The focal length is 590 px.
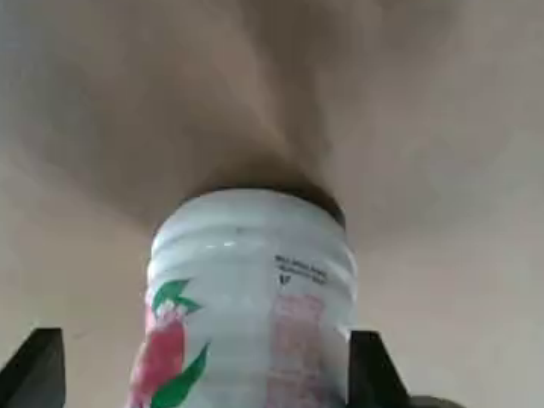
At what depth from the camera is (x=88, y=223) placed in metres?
0.200

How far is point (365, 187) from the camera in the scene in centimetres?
17.4

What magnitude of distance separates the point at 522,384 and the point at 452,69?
0.753 feet

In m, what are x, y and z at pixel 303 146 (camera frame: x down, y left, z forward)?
(-0.016, -0.008, 0.160)

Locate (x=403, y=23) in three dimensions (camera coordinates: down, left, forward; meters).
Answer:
(-0.038, -0.028, 0.124)

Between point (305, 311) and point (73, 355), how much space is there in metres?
0.209

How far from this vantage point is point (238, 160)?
0.166 m

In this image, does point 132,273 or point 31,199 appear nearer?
point 31,199

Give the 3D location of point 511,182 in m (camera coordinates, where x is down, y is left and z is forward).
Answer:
(-0.006, -0.067, 0.169)

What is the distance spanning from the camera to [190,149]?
0.163m

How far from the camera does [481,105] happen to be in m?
0.144

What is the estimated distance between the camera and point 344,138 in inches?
6.16

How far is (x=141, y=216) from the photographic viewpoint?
0.637 ft

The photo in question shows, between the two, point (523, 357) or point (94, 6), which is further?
point (523, 357)

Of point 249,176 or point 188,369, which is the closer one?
point 188,369

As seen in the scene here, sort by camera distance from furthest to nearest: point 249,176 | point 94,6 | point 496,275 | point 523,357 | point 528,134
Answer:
point 523,357, point 496,275, point 249,176, point 528,134, point 94,6

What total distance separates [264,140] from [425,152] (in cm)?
4.3

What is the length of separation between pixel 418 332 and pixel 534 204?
10.3cm

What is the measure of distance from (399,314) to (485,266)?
5.0cm

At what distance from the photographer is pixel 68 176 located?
0.177 m

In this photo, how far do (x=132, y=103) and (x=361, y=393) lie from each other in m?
0.088

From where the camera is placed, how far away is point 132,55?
135 mm

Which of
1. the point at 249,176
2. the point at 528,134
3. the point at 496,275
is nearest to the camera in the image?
the point at 528,134
